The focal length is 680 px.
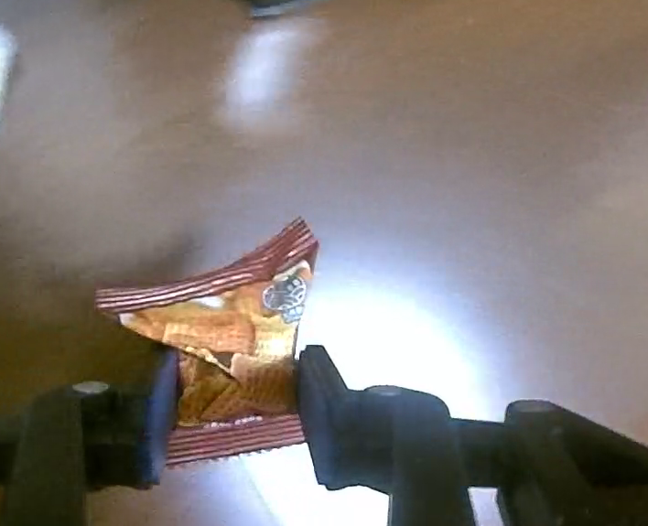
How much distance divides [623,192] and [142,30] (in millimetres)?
248

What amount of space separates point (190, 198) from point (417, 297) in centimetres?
10.5

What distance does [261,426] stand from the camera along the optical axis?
0.441ft

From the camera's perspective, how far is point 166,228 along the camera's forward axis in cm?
26.7

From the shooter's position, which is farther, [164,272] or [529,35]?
[529,35]

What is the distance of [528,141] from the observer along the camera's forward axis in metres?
0.317

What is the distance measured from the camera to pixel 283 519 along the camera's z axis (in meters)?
0.269

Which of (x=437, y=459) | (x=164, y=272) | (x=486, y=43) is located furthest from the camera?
(x=486, y=43)

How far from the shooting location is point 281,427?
0.441ft

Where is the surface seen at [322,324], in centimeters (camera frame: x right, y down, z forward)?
(0.0, 2.5, 28.0)

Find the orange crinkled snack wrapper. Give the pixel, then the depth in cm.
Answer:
[229, 357], 13.6 cm

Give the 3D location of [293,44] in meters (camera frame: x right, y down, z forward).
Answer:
(-0.013, -0.096, 0.290)

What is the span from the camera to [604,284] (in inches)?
12.46

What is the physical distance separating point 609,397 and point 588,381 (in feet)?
0.051

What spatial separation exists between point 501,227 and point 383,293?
0.066m

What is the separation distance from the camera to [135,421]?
9.9cm

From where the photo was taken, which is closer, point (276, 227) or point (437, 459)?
point (437, 459)

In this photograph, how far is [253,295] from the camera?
0.143 m
